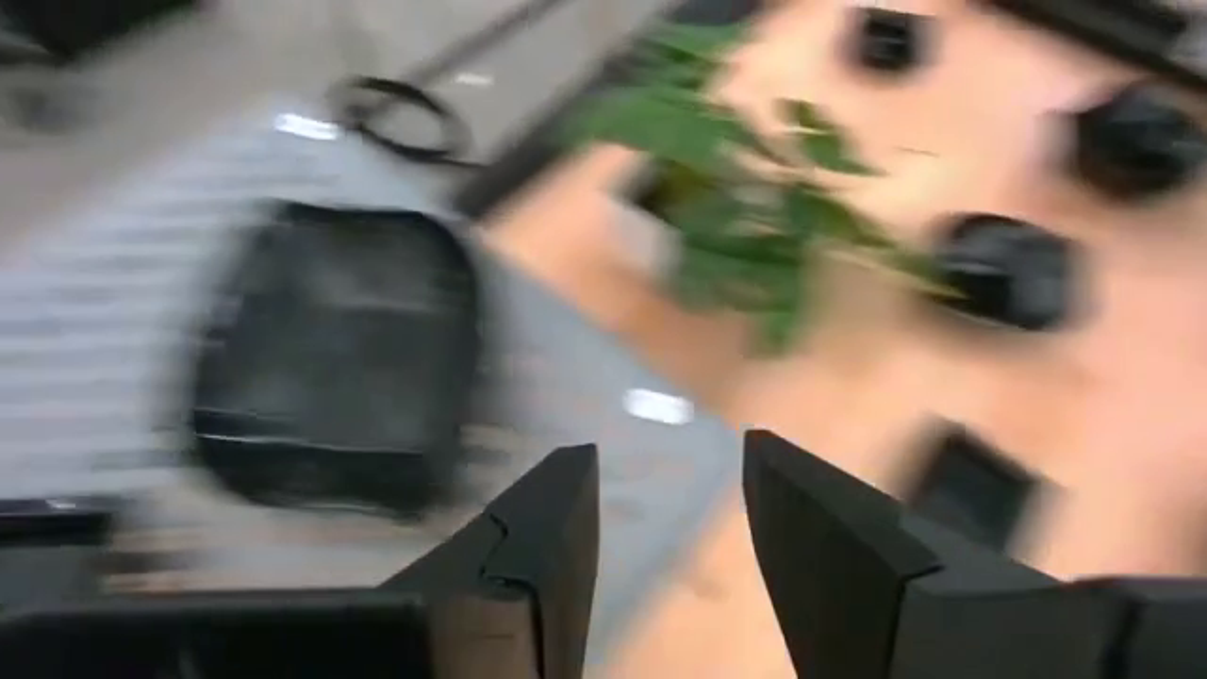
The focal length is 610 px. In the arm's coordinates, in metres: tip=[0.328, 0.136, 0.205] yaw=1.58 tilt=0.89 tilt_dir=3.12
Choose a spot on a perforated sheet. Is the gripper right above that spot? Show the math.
Perforated sheet: pixel (106, 283)
Spot straight below the gripper: (639, 530)
Error right in the picture: about -0.172 m
Error up in the picture: about 0.080 m
Picture right, in the arm's axes = (cos(yaw), sin(yaw)) = (cos(1.58), sin(1.58)) = (-0.009, 1.000)
Picture up, in the arm's axes = (-sin(yaw), cos(yaw)) = (-1.000, -0.009)
Move = error right * picture right + error up * picture up = -0.172 * (-0.009, 1.000) + 0.080 * (-1.000, -0.009) = (-0.078, -0.173) m
Target = tip + move = (0.328, 0.136) + (-0.078, -0.173) = (0.250, -0.037) m
Length of the move = sqrt((-0.078)^2 + (-0.173)^2) = 0.190 m
Lined up (within 0.02 m)? 0.190 >= 0.02, so no
